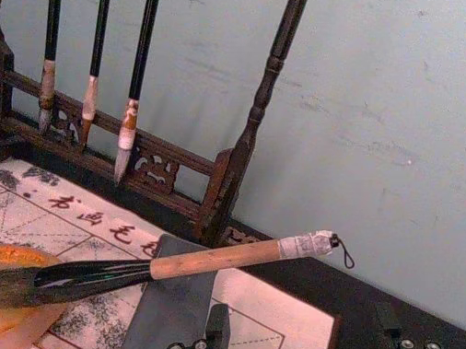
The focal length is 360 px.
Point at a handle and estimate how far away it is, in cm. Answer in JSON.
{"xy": [317, 243], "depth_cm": 21.6}
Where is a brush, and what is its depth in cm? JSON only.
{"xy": [128, 123], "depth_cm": 30.4}
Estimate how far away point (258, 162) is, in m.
0.433
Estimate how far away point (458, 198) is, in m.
0.383
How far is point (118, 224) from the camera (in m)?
0.366
